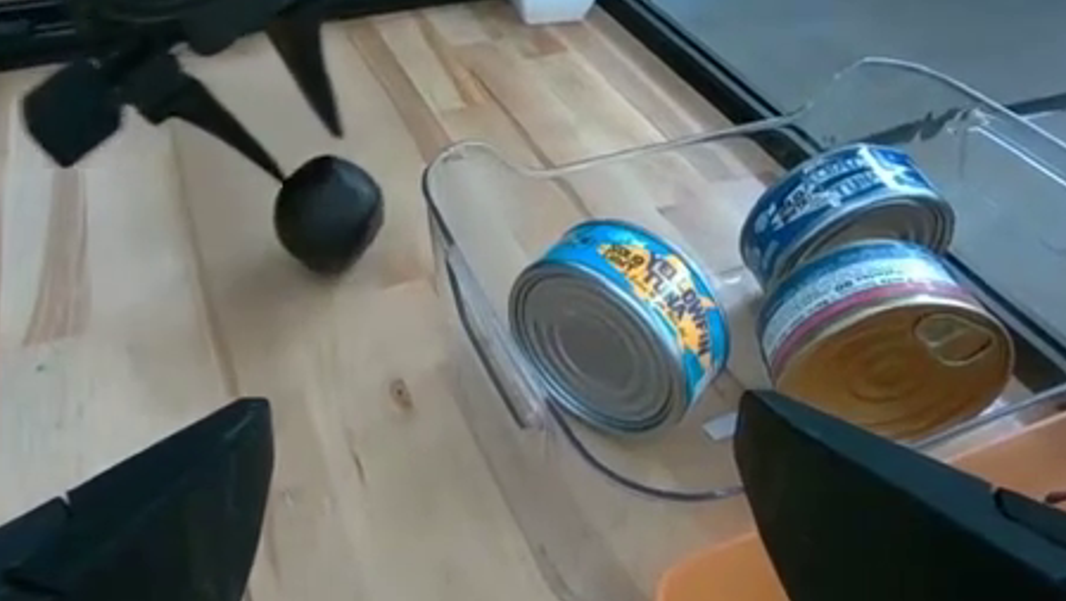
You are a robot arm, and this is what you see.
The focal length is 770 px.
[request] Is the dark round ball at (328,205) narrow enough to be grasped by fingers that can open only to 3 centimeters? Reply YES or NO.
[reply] NO.
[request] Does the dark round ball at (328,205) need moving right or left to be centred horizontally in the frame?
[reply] right
